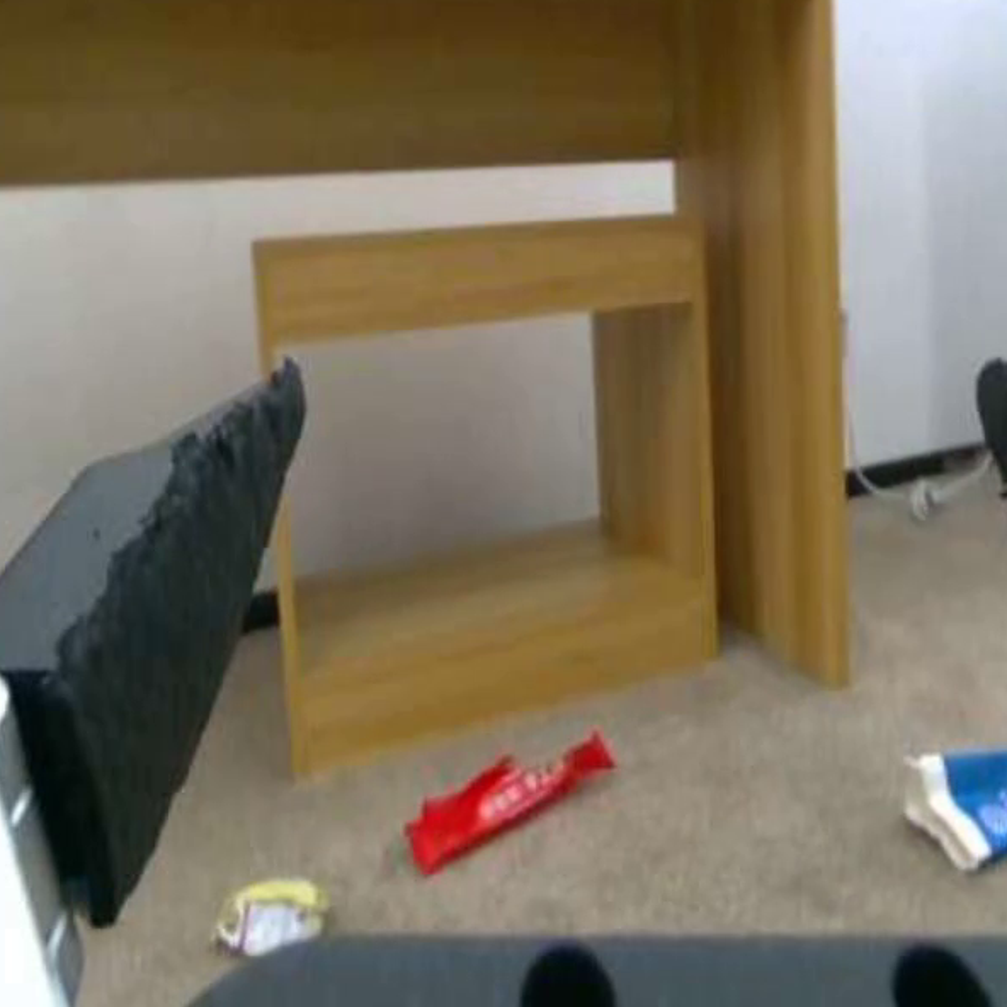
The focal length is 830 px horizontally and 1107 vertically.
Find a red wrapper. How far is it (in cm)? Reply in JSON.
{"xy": [506, 795], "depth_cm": 84.3}
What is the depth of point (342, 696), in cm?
98.3
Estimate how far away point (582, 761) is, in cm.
89.0
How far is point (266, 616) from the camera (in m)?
1.40
